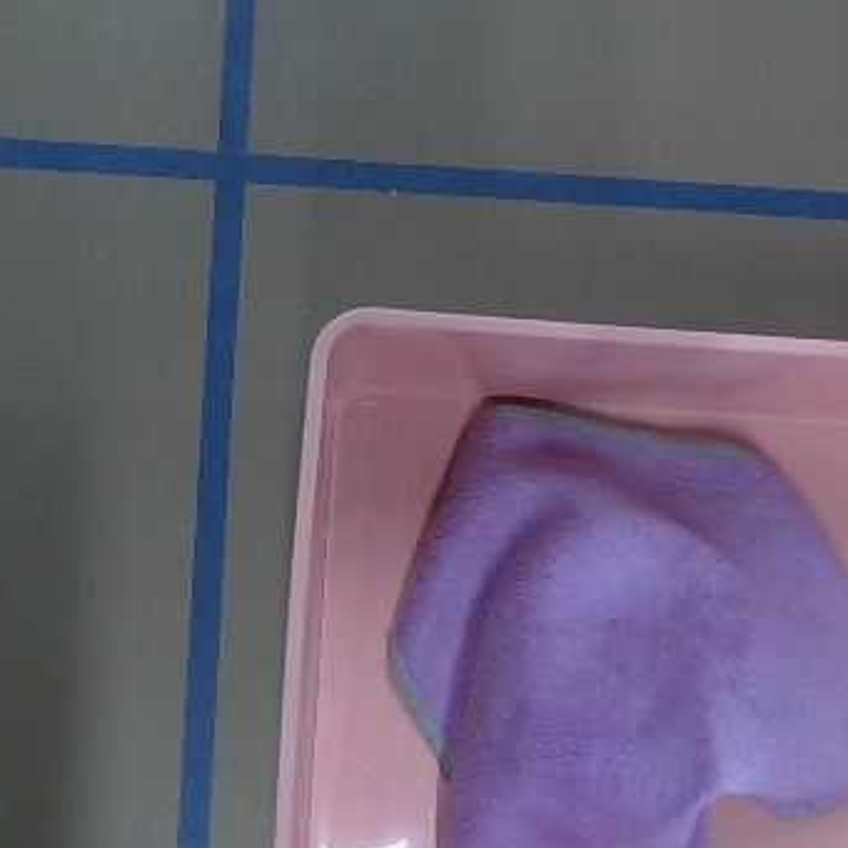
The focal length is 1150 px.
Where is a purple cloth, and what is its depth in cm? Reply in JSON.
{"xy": [634, 637], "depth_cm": 34.8}
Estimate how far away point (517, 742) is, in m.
0.345
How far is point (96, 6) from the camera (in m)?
0.392
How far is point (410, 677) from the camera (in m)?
0.375
